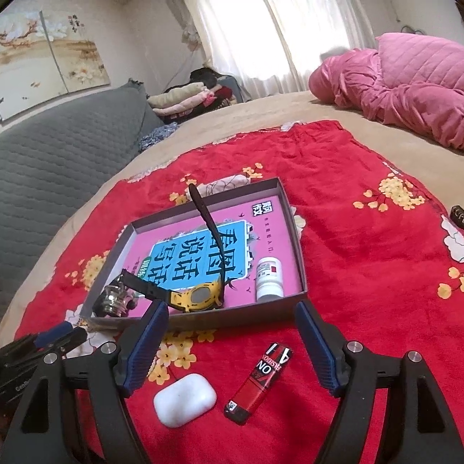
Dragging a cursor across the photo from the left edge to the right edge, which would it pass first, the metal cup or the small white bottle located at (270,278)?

the metal cup

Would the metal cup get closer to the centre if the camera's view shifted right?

no

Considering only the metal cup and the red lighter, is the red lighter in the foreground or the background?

the foreground

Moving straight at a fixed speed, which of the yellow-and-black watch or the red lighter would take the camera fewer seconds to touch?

the red lighter

